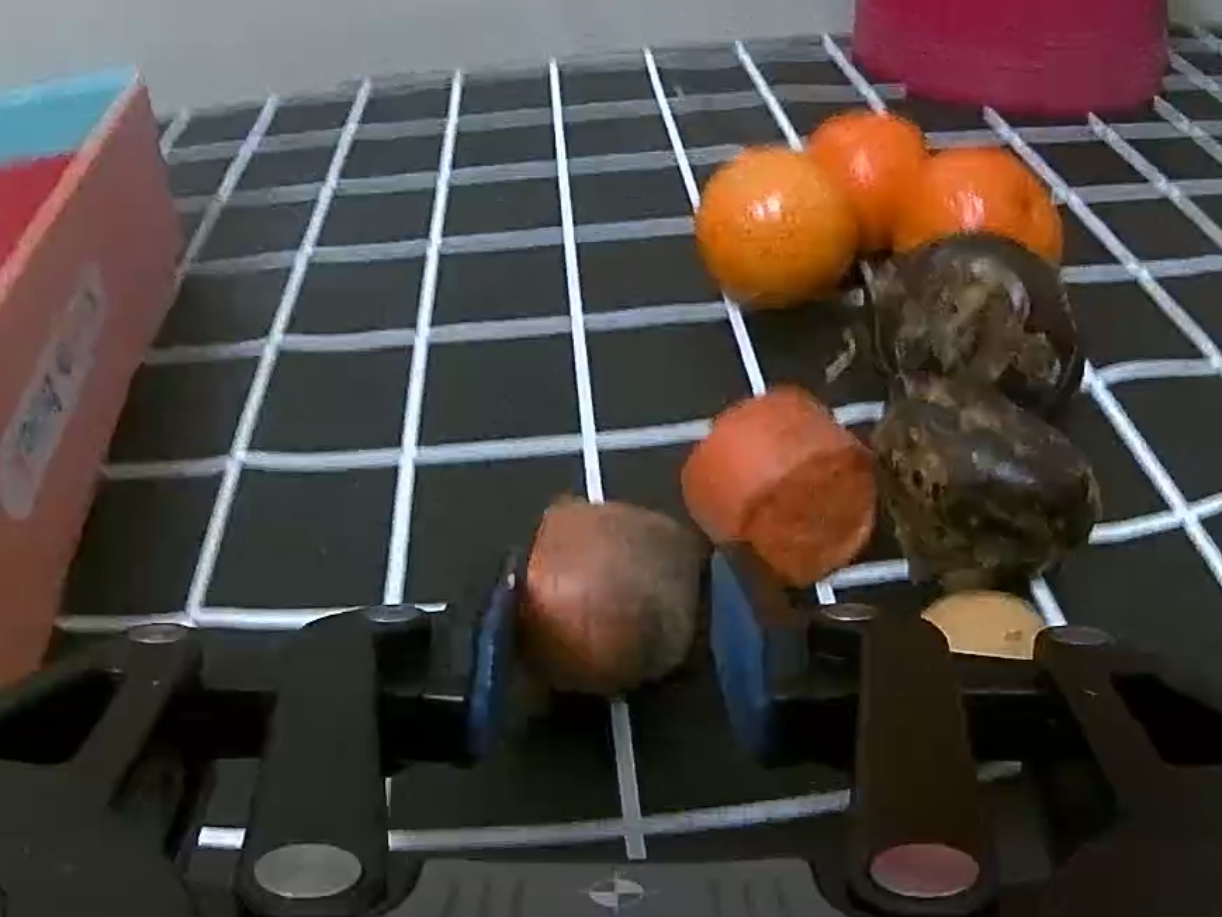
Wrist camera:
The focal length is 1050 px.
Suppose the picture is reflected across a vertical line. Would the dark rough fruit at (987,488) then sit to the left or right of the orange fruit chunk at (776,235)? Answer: Left.
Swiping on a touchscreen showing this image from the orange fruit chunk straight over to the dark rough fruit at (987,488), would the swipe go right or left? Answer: Right.
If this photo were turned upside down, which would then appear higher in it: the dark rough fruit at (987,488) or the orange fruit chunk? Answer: The dark rough fruit.
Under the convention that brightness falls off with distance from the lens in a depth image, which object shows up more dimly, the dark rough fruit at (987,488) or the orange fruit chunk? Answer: The orange fruit chunk.
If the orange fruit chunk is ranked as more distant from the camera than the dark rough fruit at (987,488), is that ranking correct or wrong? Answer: Correct.
